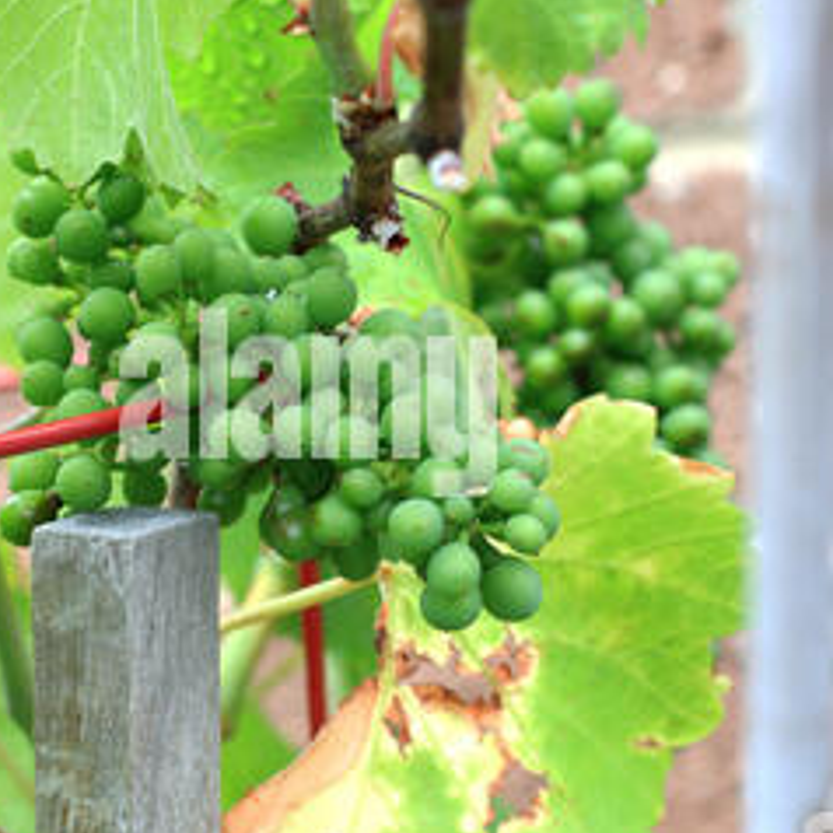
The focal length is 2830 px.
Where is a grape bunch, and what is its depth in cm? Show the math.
Location: (309, 421)
Endpoints: (15, 246), (540, 582)
Apparent size = √((540 - 15)² + (582 - 246)²) = 623 px
Real size ≈ 13.0 cm
Distance = focal length × real size / apparent size = 2830 × 13.0 / 623 = 59.1 cm
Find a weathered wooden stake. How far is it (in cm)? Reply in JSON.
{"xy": [134, 827], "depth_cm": 59.4}
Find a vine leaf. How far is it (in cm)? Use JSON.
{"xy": [491, 771], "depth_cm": 64.9}
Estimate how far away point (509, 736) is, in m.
0.659
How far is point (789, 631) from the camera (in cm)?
36.5
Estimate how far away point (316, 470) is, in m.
0.590
